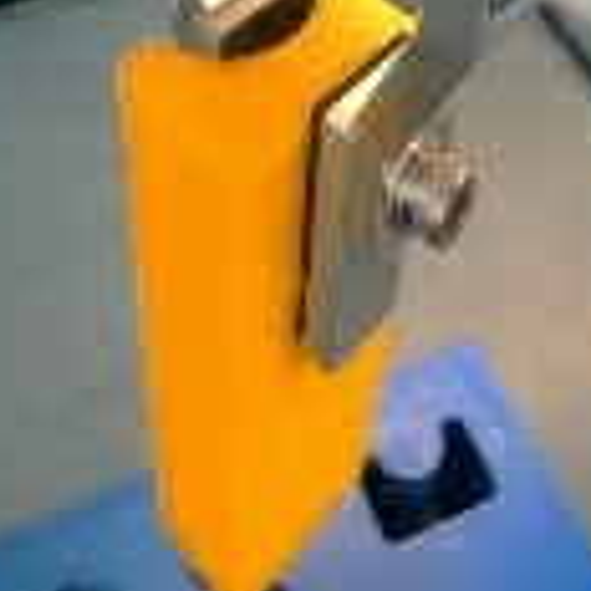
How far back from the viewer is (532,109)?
522mm

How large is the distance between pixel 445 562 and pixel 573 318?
178 mm

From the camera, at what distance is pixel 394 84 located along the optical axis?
116 mm

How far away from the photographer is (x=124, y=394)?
0.384 m

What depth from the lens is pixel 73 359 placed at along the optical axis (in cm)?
39.3

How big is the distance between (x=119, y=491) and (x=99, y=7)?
0.334 meters

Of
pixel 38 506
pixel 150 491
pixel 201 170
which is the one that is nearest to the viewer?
pixel 201 170

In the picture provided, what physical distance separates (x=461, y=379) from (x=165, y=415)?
0.201m

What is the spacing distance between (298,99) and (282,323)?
1.18 inches

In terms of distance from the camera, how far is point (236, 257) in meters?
0.123

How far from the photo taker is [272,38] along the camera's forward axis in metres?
0.131

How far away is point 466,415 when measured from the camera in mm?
328

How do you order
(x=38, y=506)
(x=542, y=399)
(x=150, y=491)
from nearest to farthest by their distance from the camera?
(x=150, y=491)
(x=38, y=506)
(x=542, y=399)

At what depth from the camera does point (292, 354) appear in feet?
0.486

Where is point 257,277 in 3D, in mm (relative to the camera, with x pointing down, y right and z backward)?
(-2, -6, -128)

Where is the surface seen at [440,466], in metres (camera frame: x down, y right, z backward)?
(0.052, 0.058, -0.323)

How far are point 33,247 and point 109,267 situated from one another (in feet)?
0.146

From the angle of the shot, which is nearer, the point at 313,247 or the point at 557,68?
the point at 313,247

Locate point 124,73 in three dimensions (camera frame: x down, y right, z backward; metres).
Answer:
(-0.025, -0.026, -0.125)

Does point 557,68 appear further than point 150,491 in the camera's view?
Yes

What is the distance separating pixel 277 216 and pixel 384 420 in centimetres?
20.8

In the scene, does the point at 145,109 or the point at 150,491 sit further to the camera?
the point at 150,491

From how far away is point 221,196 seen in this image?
0.390 ft
